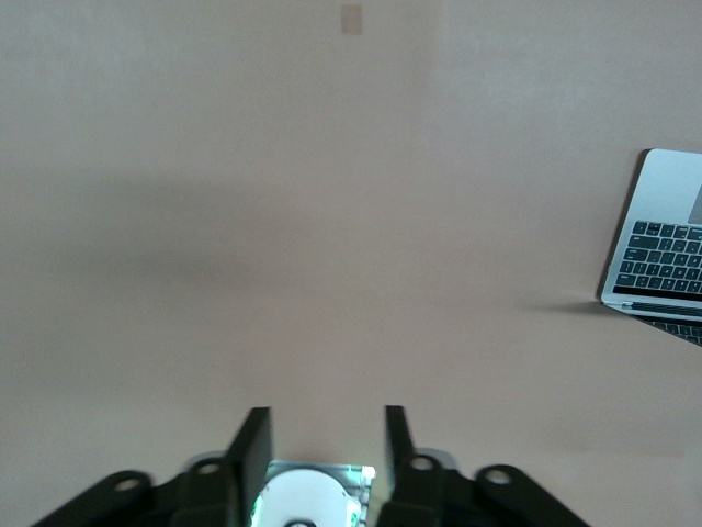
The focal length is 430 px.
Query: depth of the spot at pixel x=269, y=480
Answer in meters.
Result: around 0.694 meters
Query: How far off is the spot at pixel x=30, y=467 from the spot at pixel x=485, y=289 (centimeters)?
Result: around 77.0 centimeters
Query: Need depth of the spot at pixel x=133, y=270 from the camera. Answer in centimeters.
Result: around 57.4 centimeters
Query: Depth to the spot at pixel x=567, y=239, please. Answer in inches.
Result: around 22.3 inches
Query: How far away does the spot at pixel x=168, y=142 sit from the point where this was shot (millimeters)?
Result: around 519 millimeters
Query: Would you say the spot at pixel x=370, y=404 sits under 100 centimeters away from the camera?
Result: yes
